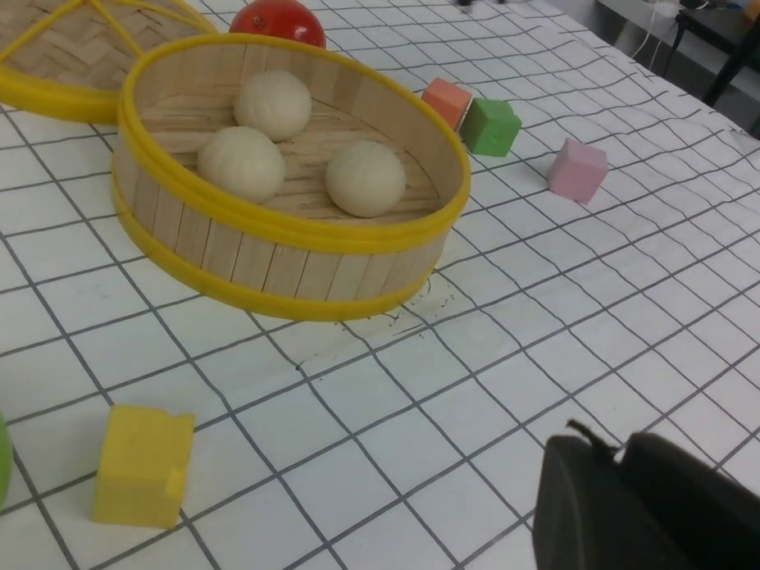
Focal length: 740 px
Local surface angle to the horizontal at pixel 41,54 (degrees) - 13°
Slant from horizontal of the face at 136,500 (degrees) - 89°
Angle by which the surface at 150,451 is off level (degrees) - 1°
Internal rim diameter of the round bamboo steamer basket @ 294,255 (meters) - 0.213 m
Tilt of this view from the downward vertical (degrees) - 53°
